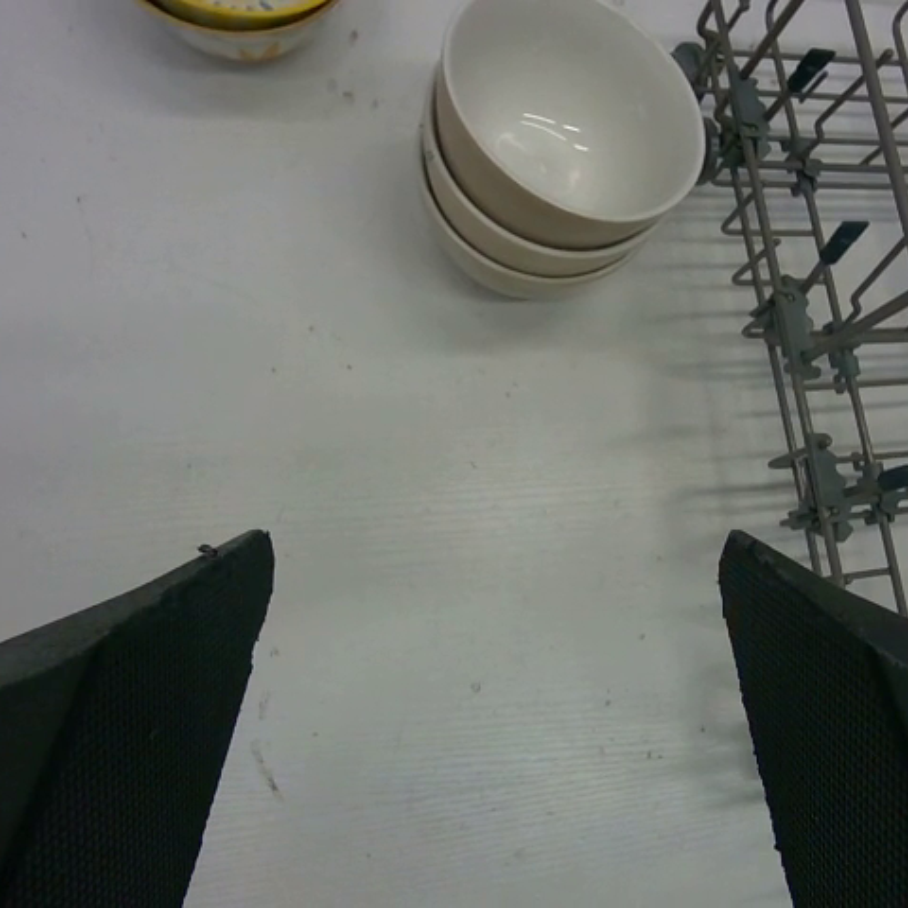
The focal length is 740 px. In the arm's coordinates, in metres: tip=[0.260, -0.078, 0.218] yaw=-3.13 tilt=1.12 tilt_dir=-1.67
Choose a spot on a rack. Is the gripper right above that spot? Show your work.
Rack: pixel (804, 152)
Going straight down, the gripper lands at: (411, 625)
Offset right in the image ~ 0.215 m
Offset up in the image ~ 0.270 m
Image right, in the arm's axes = (cos(yaw), sin(yaw)) = (cos(-3.13), sin(-3.13)) = (-1.000, -0.012)
Image up, in the arm's axes = (-sin(yaw), cos(yaw)) = (0.012, -1.000)
Move = offset right * image right + offset up * image up = 0.215 * (-1.000, -0.012) + 0.270 * (0.012, -1.000) = (-0.212, -0.273) m
Target = tip + move = (0.260, -0.078) + (-0.212, -0.273) = (0.048, -0.351) m
Length of the move = sqrt((-0.212)**2 + (-0.273)**2) = 0.346 m
Lined up (within 0.02 m)? 0.346 >= 0.02, so no
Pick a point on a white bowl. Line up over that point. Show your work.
White bowl: pixel (492, 275)
Going straight down, the gripper lands at: (411, 625)
Offset right in the image ~ 0.027 m
Offset up in the image ~ 0.152 m
Image right, in the arm's axes = (cos(yaw), sin(yaw)) = (cos(-3.13), sin(-3.13)) = (-1.000, -0.012)
Image up, in the arm's axes = (-sin(yaw), cos(yaw)) = (0.012, -1.000)
Move = offset right * image right + offset up * image up = 0.027 * (-1.000, -0.012) + 0.152 * (0.012, -1.000) = (-0.025, -0.152) m
Target = tip + move = (0.260, -0.078) + (-0.025, -0.152) = (0.235, -0.230) m
Length of the move = sqrt((-0.025)**2 + (-0.152)**2) = 0.154 m
Lined up before moving (within 0.02 m)? 0.154 >= 0.02, so no
